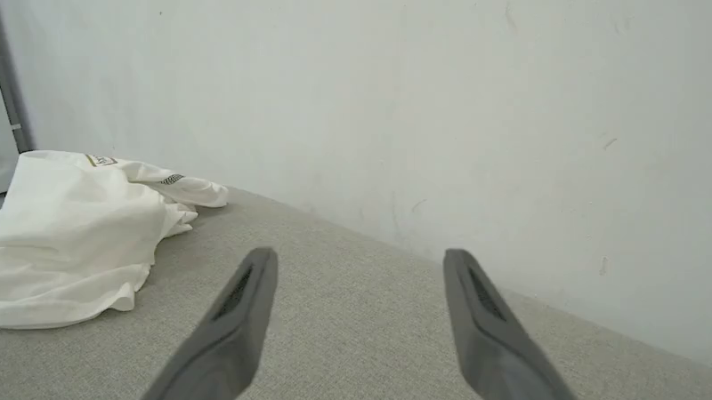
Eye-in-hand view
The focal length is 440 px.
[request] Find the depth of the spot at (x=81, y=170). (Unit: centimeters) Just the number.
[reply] 39.0
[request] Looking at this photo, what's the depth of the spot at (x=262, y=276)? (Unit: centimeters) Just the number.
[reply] 9.8
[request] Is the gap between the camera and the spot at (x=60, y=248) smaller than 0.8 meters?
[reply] Yes.
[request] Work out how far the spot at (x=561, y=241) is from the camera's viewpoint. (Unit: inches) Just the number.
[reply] 18.7
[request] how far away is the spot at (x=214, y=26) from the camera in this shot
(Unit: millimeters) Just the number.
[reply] 727
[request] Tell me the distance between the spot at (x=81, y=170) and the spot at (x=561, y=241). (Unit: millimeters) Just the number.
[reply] 479
